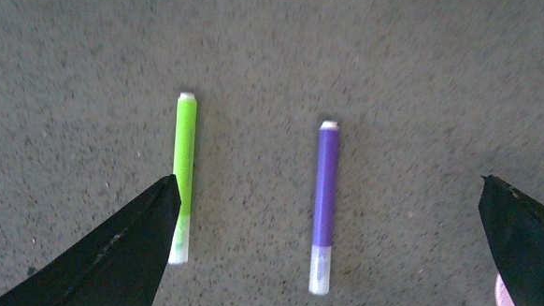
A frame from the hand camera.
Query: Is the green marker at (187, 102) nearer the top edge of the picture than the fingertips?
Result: yes
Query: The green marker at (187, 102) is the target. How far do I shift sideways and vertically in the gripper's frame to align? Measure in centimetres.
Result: left: 9.2 / down: 7.2
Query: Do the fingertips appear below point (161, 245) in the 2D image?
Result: no
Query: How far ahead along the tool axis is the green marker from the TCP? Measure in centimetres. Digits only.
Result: 18.2
